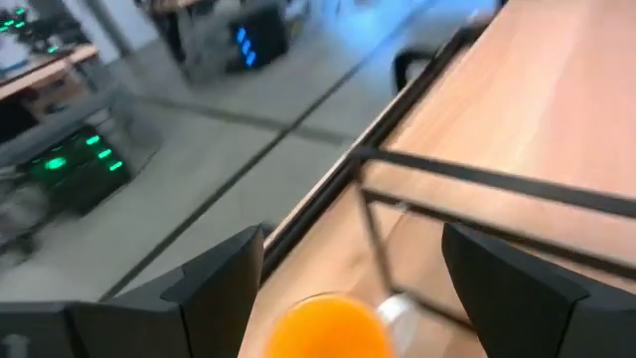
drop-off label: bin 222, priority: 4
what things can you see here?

orange round object, black wire frame, wooden table, gripper fingers, dark boxes with lights

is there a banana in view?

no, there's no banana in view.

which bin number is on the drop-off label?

bin 222

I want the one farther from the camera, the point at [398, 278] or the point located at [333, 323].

point at [398, 278]

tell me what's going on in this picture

a gripper's two dark fingers are over a wooden surface with a bright orange rounded object and a black wire frame, and there's a grey floor behind.

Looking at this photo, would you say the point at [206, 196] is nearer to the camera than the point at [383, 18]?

yes

